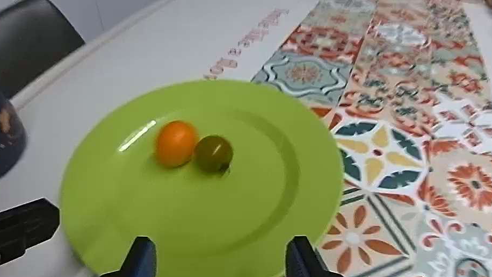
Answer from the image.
What distance separates the orange fruit at pixel (175,142) from the camera, in cm? Use a full sentence.
Answer:
The orange fruit at pixel (175,142) appears at a camera distance of 26.3cm.
Any idea how wide the green fruit at pixel (214,153) is, in cm? Use a full sentence.
Answer:
The real-world width of the green fruit at pixel (214,153) is close to 3.0cm.
What distance is there between the orange fruit at pixel (175,142) and the green fruit at pixel (214,153), in cm? Use a full sentence.
Answer:
As the crow flies, the orange fruit at pixel (175,142) to the green fruit at pixel (214,153) is 3.4cm.
